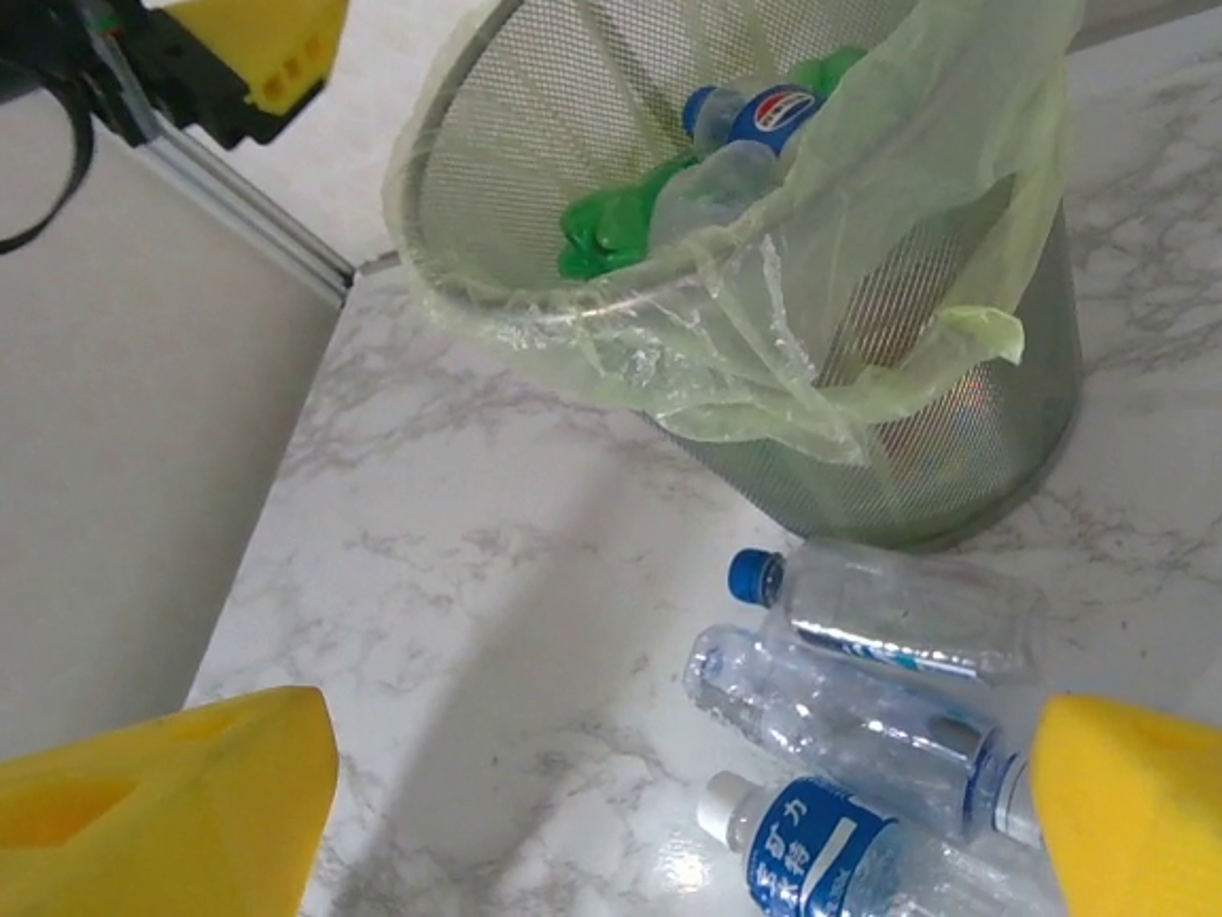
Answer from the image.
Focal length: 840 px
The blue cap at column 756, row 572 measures 3 centimeters across.
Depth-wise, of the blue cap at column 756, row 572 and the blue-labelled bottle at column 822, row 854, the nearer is the blue-labelled bottle.
